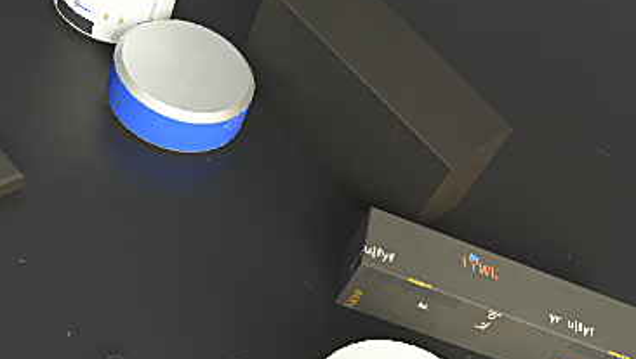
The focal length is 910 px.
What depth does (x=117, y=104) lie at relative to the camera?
55.5cm

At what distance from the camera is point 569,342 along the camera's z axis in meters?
0.52

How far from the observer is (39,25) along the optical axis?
59.2cm

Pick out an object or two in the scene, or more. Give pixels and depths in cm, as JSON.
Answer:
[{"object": "box", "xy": [369, 96], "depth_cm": 54.1}]

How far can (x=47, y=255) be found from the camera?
489 millimetres

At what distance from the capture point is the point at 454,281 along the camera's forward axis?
0.52m

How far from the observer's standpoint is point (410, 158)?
53.7cm

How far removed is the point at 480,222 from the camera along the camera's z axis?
61.7cm

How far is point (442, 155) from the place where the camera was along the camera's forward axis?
52.2 cm
